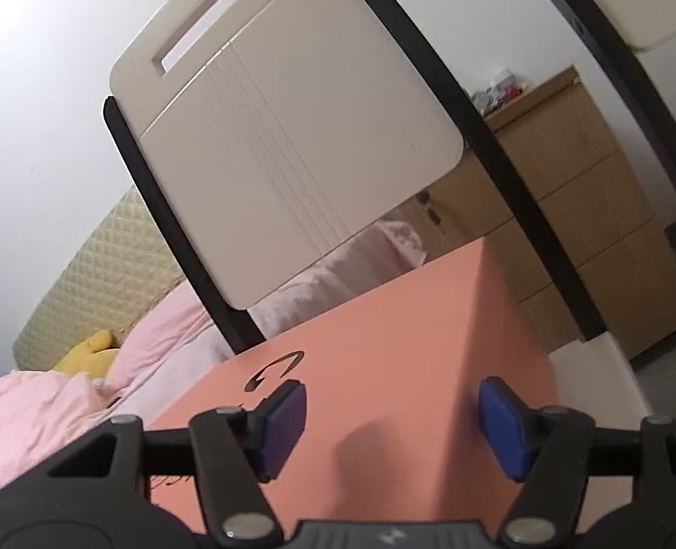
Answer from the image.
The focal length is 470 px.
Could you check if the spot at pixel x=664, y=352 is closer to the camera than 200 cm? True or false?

True.

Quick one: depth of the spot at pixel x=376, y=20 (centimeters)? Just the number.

36.9

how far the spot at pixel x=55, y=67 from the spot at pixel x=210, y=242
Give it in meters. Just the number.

1.557

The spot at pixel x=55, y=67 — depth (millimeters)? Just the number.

1467

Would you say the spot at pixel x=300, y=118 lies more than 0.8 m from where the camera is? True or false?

False.

